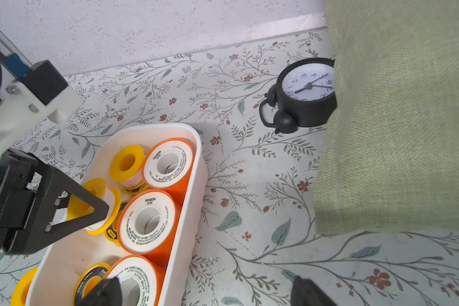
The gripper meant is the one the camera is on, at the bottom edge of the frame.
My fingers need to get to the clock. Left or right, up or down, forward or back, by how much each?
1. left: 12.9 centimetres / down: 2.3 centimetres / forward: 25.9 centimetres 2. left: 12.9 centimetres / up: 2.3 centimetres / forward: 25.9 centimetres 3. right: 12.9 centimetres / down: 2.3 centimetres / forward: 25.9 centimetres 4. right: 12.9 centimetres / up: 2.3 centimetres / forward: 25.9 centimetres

4

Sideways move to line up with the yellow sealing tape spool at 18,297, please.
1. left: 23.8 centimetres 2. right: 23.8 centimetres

1

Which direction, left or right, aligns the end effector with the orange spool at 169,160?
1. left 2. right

1

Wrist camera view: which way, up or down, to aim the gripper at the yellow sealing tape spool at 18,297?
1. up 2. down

2

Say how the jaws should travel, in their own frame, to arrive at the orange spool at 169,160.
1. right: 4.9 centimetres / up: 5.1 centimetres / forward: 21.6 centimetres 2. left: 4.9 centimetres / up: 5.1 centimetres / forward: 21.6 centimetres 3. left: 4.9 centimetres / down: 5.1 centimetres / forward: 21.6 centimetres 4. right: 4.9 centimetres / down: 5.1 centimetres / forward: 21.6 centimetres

3

